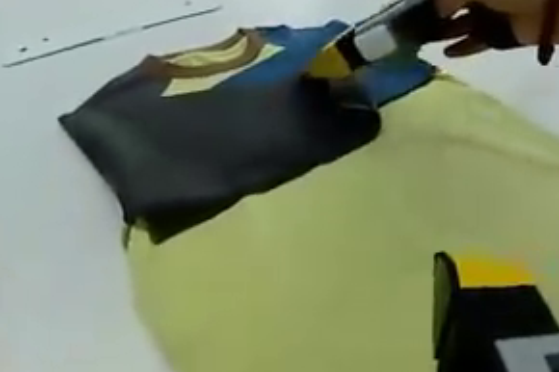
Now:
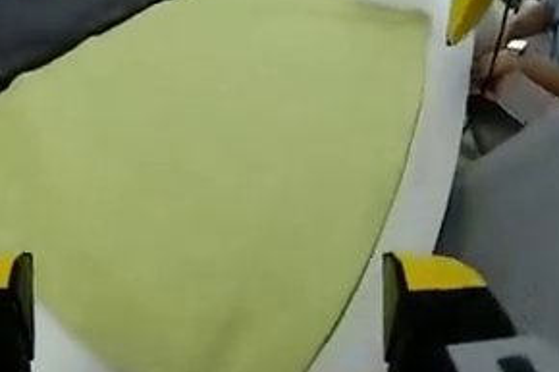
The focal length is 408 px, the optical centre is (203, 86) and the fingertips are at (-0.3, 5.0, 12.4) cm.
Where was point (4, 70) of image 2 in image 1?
[229, 189]
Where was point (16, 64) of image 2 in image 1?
[241, 185]
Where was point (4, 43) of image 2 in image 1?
[229, 156]
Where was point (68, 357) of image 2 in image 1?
out of view
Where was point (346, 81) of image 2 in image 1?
[550, 250]
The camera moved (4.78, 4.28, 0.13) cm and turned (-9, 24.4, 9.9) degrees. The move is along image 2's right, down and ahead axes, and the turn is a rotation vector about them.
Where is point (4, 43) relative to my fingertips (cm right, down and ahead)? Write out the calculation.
In image 1: (229, 156)
Lens distortion: too large to triangulate
Depth ≈ 27.5 cm
Right of the camera ≈ -14.7 cm
Down from the camera ≈ -3.2 cm
From the fingertips = (right, down, depth) - fingertips = (-14.7, -3.2, 27.5) - (-0.3, 5.0, 12.4) = (-14.4, -8.2, 15.1) cm
Would closing now pinch that exact spot? no
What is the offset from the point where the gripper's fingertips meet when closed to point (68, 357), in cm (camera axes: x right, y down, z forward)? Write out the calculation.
In image 1: out of view, so can't triangulate
Depth ≈ 13.2 cm
Right of the camera ≈ -5.5 cm
Down from the camera ≈ 11.0 cm
From the fingertips = (right, down, depth) - fingertips = (-5.5, 11.0, 13.2) - (-0.3, 5.0, 12.4) = (-5.2, 6.0, 0.8) cm
Would closing now pinch that exact spot? no
